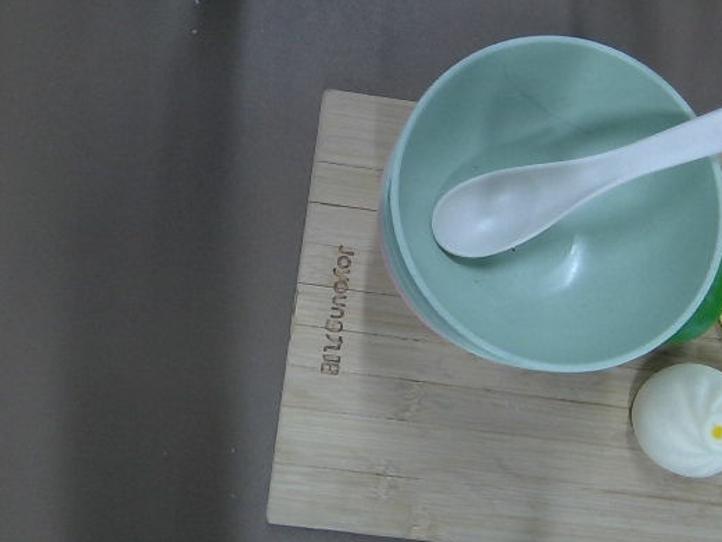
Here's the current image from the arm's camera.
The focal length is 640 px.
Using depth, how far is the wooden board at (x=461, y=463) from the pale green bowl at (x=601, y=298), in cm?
About 12.8 cm

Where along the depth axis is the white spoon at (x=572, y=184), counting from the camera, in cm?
About 28.1 cm

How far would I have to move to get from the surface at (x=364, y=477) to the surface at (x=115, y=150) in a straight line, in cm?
About 22.8 cm

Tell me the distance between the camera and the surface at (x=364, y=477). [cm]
About 35.6 cm

